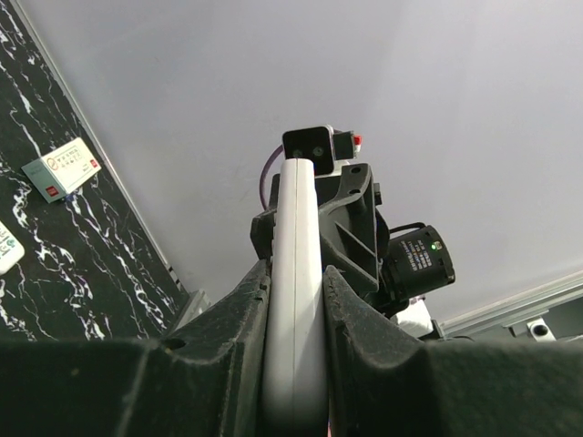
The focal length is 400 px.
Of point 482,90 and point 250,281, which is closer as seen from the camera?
point 250,281

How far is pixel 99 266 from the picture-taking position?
57.8cm

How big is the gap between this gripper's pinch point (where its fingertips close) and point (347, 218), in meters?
0.116

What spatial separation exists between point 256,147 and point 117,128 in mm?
269

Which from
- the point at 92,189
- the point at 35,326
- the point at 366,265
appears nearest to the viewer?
the point at 366,265

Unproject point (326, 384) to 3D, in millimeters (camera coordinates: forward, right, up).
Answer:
(95, 9, -40)

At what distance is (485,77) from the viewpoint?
27.30 inches

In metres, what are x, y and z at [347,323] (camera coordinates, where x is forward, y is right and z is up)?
(0.087, 0.013, -0.023)

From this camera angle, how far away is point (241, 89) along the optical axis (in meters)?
0.727

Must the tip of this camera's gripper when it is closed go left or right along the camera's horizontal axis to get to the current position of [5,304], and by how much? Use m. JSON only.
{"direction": "left", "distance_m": 0.298}

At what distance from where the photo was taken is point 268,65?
2.336 ft

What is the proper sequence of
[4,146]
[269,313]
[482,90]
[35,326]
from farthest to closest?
[482,90] > [4,146] > [35,326] > [269,313]

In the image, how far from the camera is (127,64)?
727 millimetres

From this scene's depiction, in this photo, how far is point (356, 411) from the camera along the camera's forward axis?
6.0 centimetres

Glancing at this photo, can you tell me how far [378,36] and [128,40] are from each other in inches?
17.57

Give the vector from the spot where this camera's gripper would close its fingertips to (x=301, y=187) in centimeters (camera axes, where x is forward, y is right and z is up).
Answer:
(1.4, 0.2, 3.2)

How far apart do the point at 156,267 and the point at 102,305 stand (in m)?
0.182

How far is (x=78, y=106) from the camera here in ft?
2.467

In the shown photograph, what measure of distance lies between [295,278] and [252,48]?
2.208 feet

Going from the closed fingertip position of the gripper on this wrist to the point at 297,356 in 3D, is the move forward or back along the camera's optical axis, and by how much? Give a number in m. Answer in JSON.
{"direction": "back", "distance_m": 0.052}

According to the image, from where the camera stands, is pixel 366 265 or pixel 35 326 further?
pixel 35 326

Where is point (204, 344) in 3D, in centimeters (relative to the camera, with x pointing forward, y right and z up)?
(7.4, -1.6, -2.4)

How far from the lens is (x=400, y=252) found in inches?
13.36

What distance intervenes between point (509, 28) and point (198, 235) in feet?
2.272

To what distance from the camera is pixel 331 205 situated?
22.2cm

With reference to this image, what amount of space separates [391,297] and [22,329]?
380 mm

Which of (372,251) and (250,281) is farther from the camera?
(372,251)
